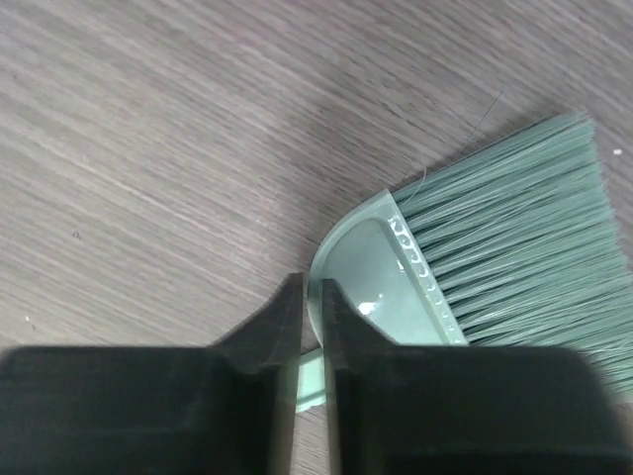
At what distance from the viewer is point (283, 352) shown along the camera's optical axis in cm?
8.5

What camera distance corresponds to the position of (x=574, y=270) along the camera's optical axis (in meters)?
0.147

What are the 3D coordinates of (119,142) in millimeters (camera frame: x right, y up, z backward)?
(-74, 35, -143)

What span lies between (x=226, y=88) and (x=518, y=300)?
0.136m

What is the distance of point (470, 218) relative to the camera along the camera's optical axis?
141 millimetres

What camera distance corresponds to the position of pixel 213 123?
139mm

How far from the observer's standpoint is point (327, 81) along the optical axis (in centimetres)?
13.2

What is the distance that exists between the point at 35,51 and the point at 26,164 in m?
0.042

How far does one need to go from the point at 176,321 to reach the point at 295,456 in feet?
0.299

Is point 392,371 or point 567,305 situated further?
point 567,305

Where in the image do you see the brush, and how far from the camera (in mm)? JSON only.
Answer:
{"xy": [505, 218], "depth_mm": 141}

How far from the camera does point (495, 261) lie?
0.479 feet

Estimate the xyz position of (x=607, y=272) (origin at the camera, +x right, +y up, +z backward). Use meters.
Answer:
(0.111, -0.014, -0.147)

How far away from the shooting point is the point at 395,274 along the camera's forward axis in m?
0.149

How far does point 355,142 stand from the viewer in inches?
5.44

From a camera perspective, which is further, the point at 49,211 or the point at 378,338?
the point at 49,211

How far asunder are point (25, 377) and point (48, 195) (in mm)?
146

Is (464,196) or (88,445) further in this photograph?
(464,196)
